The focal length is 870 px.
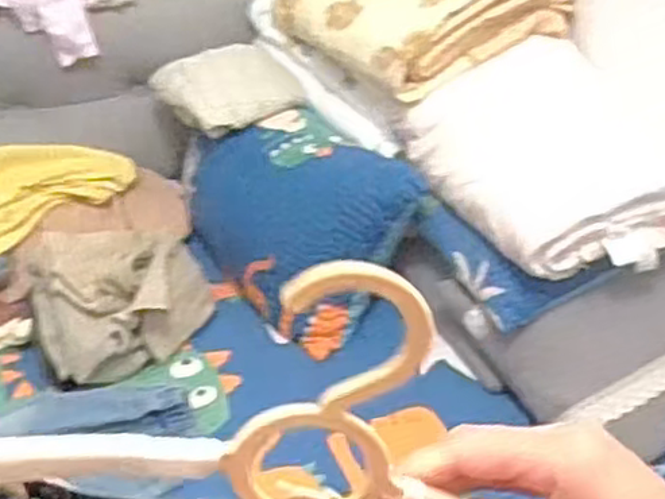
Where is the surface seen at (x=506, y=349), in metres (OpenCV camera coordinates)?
(0.262, 0.151, 1.301)

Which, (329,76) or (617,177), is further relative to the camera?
(329,76)

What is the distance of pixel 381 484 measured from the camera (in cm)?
30.8

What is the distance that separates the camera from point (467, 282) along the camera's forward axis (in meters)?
1.329

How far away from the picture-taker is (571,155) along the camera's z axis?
4.628 ft

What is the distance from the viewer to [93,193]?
5.474 feet

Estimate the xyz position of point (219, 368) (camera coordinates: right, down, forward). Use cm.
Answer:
(-18.4, 19.4, 143.6)

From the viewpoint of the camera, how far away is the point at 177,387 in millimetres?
1339

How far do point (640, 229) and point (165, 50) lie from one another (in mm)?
1006

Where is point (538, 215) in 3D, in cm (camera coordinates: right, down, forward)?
(31.4, -5.2, 130.4)

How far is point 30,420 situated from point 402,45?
79.2cm

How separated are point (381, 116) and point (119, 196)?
55.2 centimetres

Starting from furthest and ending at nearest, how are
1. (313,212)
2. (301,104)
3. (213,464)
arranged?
(301,104)
(313,212)
(213,464)

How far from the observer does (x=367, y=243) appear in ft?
4.608

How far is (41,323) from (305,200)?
45.9 centimetres

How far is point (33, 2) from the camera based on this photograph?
159.8 centimetres

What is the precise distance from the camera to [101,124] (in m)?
1.724

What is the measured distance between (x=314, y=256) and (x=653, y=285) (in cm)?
52.9

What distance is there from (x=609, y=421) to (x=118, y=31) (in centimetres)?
114.4

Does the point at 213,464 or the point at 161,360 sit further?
the point at 161,360

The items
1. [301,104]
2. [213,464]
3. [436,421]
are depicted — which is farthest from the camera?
[301,104]

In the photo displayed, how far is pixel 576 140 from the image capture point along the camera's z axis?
1.425 metres

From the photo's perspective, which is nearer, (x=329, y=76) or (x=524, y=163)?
(x=524, y=163)
